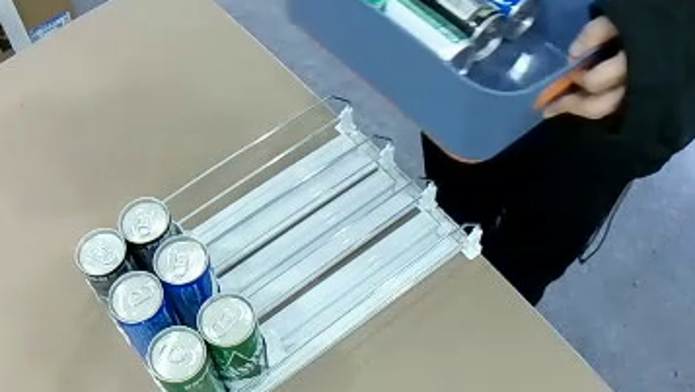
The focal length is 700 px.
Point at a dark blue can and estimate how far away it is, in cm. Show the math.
Position in the image: (182, 260)
Endpoints: (164, 290), (211, 270)
Apparent size = sqrt((211 - 164)^2 + (290 - 270)^2) = 51 px
Physical size ≈ 4.7 cm
Distance from the camera = focal length * physical size / apparent size = 700 * 4.7 / 51 = 64.5 cm
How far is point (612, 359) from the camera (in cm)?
169.5
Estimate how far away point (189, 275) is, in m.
0.627
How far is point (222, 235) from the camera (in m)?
0.800
